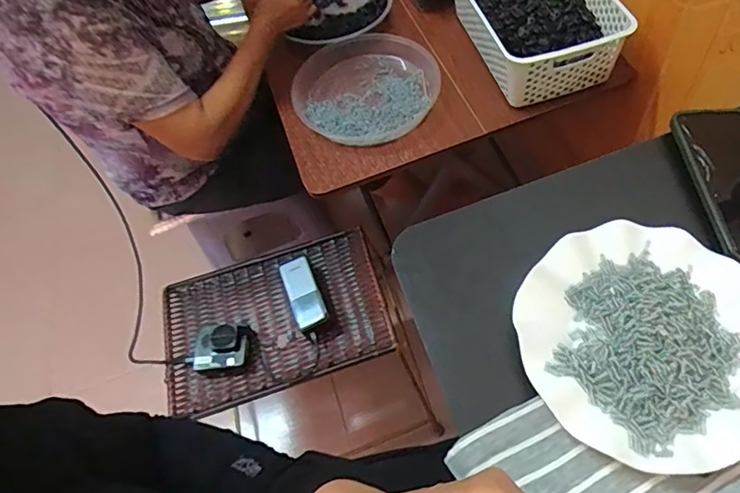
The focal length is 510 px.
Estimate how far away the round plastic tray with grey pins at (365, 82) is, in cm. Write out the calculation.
Endpoints: (290, 90), (440, 89)
Actual size ≈ 24.6 cm
Size in pixels = √((440 − 290)² + (90 − 89)²) = 150 px
Depth = focal length × actual size / size in pixels = 510 × 24.6 / 150 = 83.6 cm
